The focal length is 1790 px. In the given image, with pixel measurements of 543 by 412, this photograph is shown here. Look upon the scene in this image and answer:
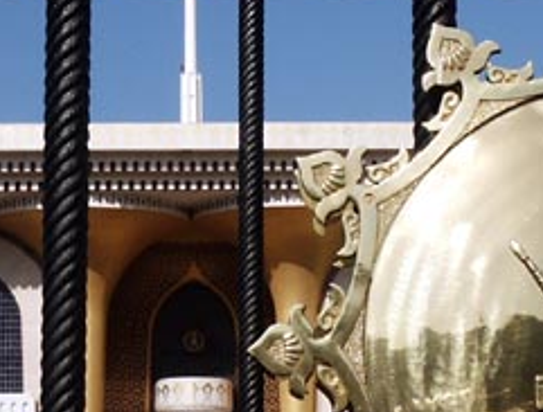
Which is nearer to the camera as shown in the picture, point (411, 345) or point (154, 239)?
point (411, 345)

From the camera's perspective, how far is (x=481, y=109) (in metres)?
3.67

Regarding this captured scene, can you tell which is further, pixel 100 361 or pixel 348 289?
pixel 100 361

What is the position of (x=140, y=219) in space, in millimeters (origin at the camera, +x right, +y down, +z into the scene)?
(-2796, 292, 38562)

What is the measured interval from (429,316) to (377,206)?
25 centimetres

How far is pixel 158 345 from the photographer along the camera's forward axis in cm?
4231

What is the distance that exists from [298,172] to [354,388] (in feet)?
1.45

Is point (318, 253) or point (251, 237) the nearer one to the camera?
point (251, 237)

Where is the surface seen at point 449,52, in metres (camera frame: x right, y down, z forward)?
(0.36, -0.31, 3.67)

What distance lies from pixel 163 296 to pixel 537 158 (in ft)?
126

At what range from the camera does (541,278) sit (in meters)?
3.54

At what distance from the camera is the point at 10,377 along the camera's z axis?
41995 millimetres

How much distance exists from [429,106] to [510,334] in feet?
1.75

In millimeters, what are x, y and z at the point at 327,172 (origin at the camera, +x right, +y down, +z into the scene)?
(113, -68, 3600)

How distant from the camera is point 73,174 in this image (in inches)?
148

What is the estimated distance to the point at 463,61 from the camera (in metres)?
3.68

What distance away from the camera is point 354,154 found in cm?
360

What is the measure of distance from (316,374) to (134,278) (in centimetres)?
3854

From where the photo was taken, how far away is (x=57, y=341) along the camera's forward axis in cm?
369

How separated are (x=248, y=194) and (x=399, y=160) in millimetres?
377

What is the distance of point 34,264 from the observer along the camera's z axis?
4090 centimetres
